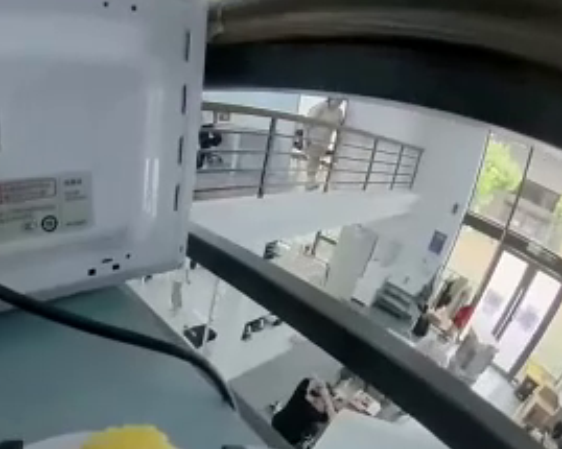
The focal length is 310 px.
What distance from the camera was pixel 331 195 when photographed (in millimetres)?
4357

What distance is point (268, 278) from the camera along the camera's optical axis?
28.6cm

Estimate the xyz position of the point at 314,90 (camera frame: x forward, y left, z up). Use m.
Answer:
(0.219, -0.025, 0.086)

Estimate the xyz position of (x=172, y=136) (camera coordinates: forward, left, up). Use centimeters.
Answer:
(21.7, 7.2, 6.4)

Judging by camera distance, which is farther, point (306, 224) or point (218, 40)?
point (306, 224)

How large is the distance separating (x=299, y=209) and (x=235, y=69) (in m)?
3.61

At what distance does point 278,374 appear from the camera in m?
4.28

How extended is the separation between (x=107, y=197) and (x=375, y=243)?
7.09 meters

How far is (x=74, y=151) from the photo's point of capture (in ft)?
0.51

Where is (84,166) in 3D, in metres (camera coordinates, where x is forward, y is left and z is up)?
(0.163, 0.111, 0.040)

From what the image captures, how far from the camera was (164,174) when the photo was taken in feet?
0.71

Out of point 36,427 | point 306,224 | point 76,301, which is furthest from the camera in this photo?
point 306,224

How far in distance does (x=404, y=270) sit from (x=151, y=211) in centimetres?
752.3

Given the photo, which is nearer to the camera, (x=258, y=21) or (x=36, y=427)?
(x=36, y=427)

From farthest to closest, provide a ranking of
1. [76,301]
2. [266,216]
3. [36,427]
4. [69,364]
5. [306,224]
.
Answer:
1. [306,224]
2. [266,216]
3. [76,301]
4. [69,364]
5. [36,427]

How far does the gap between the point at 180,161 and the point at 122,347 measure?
0.15 meters

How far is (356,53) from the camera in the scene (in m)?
0.19

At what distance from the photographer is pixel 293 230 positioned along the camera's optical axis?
382.1cm

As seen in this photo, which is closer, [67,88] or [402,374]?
[67,88]

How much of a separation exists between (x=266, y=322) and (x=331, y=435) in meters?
2.37

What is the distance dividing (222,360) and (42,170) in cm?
384.2

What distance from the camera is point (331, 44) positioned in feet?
0.64

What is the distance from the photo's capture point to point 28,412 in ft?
0.39
